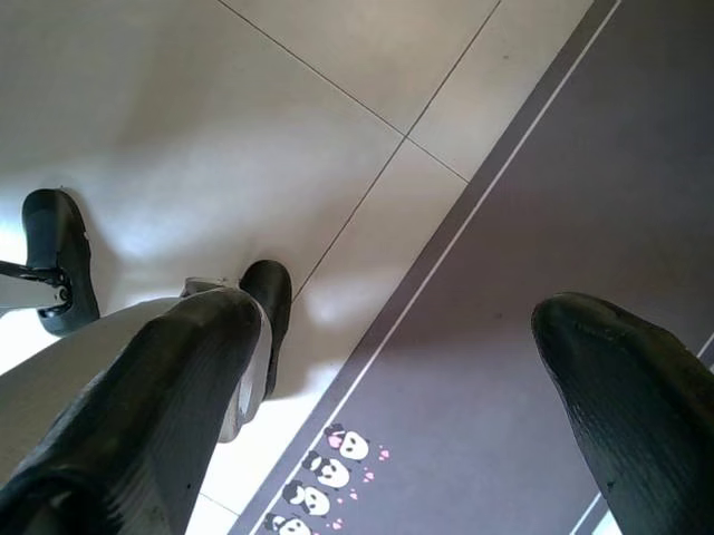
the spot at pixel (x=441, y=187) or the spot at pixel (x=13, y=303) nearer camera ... spot at pixel (x=13, y=303)
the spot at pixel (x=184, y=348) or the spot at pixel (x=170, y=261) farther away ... spot at pixel (x=170, y=261)
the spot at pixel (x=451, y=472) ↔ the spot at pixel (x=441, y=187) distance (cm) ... 40.6
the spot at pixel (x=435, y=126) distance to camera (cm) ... 60.5
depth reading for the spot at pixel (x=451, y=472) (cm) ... 63.6
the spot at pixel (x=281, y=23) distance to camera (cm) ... 58.0
